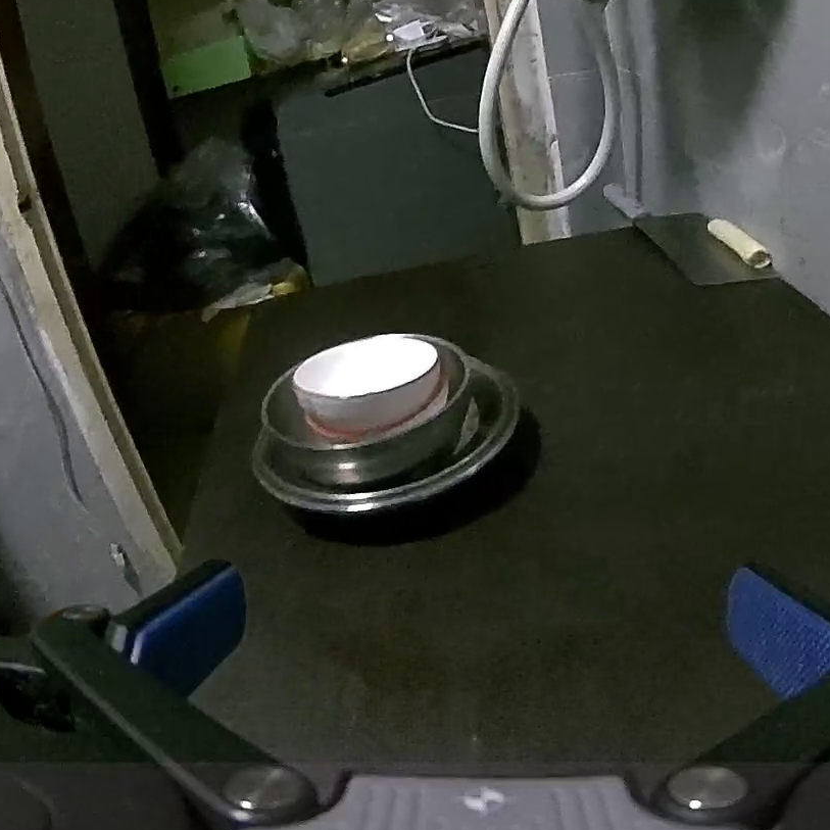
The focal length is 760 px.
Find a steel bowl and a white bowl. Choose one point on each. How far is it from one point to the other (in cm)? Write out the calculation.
Steel bowl: pixel (423, 443), depth ≈ 42.1 cm
White bowl: pixel (372, 383), depth ≈ 42.2 cm
Offset in the image plane ≈ 4.4 cm
Depth offset = 42.2 − 42.1 = 0.1 cm
Distance = √(offset in the image plane² + depth offset²) = √(4.4² + 0.1²) = 4.4 cm
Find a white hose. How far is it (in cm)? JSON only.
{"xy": [581, 185], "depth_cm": 93.7}
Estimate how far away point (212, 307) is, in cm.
188.6
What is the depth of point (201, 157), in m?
1.952
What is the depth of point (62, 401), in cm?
104.2
